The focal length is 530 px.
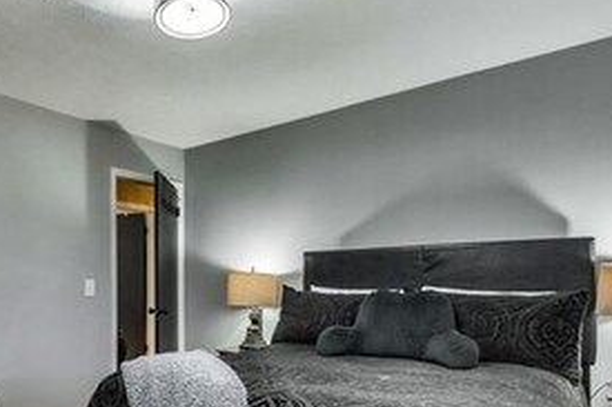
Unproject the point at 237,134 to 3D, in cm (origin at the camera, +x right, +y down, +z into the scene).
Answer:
(-63, -54, 458)

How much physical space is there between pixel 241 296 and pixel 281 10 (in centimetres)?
206

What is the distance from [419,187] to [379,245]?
433mm

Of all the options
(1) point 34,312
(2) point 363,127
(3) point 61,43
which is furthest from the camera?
(2) point 363,127

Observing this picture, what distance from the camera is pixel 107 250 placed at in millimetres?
3820

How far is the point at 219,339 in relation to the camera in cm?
438

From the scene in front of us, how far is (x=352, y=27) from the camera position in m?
2.91

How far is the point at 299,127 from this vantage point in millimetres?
4311

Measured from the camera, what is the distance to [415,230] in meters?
3.73

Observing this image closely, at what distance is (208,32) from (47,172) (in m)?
1.87

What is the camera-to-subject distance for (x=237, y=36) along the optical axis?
2876 mm

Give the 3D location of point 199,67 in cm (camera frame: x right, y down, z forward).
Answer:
(-66, -76, 320)

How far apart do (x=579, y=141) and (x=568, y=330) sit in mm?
1120

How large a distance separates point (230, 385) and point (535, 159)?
2456 millimetres

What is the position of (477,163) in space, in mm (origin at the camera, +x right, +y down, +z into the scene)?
(930, -185, 3627)

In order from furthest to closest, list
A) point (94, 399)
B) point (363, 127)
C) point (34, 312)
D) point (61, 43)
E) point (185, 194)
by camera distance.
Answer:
1. point (185, 194)
2. point (363, 127)
3. point (34, 312)
4. point (61, 43)
5. point (94, 399)

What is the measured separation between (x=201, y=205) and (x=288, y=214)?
92cm

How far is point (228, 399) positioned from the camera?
160 cm

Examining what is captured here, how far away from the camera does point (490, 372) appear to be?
2.39m

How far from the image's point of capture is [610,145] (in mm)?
3325

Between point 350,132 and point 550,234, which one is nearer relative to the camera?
point 550,234

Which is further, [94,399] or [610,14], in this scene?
[610,14]
